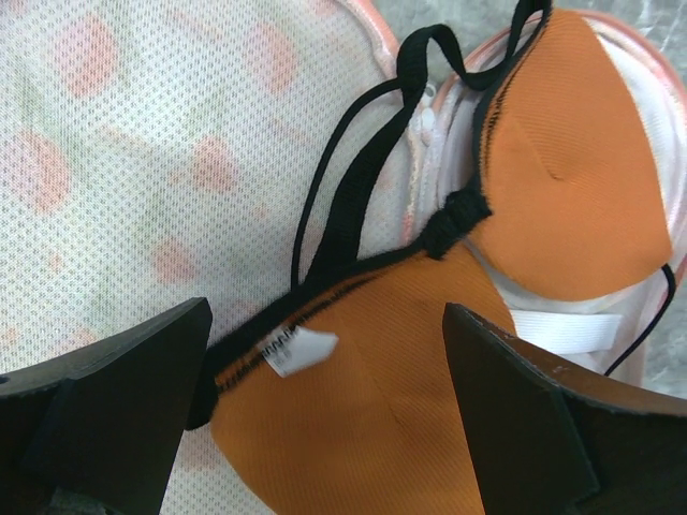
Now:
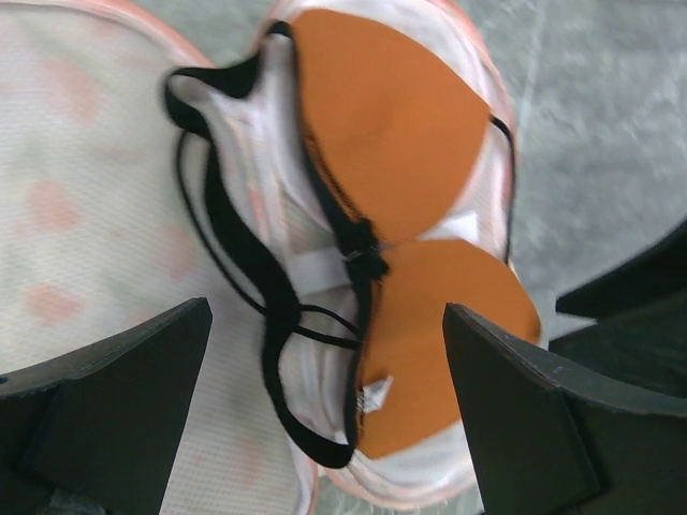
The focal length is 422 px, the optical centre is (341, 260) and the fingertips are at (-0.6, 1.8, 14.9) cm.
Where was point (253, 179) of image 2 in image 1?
[413, 204]
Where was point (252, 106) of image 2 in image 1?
[439, 128]
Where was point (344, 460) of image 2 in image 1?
out of view
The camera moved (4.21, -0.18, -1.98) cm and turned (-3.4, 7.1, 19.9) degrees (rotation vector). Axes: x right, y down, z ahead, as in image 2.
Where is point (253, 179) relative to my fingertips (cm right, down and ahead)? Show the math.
Match in image 1: (413, 204)
Lens distortion: small
With the camera's turn undone = (413, 204) rotated by (3.4, -7.1, -19.9) degrees = (334, 167)
Parallax in x = 334 - 253 = 81 px
Pixels from centre = 334 - 341 = -7 px
Depth = (focal length * move right - pixels from centre * move ahead) / parallax = (422 * 4.21 - (-7) * (-1.98)) / 81 = (1776.62 - 13.86) / 81 = 1762.76 / 81 = 21.8 cm
Right of the camera = (x - centre x) * depth / focal length = (253 - 341) * 21.8 / 422 = -4.5 cm
Down from the camera = (y - centre y) * depth / focal length = (179 - 260) * 21.8 / 422 = -4.2 cm
From the fingertips = (right, down, depth) - fingertips = (-4.5, -4.2, 21.8) - (-0.6, 1.8, 14.9) = (-3.9, -6.0, 6.9) cm
Would closing now pinch that exact spot? no
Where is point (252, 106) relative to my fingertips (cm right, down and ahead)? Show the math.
Match in image 1: (439, 128)
Lens distortion: small
With the camera's turn undone = (439, 128) rotated by (3.4, -7.1, -19.9) degrees = (333, 86)
Parallax in x = 333 - 252 = 81 px
Pixels from centre = 333 - 341 = -8 px
Depth = (focal length * move right - pixels from centre * move ahead) / parallax = (422 * 4.21 - (-8) * (-1.98)) / 81 = (1776.62 - 15.84) / 81 = 1760.78 / 81 = 21.7 cm
Right of the camera = (x - centre x) * depth / focal length = (252 - 341) * 21.7 / 422 = -4.6 cm
Down from the camera = (y - centre y) * depth / focal length = (106 - 260) * 21.7 / 422 = -7.9 cm
From the fingertips = (right, down, depth) - fingertips = (-4.6, -7.9, 21.7) - (-0.6, 1.8, 14.9) = (-4.0, -9.7, 6.8) cm
Would closing now pinch that exact spot? no
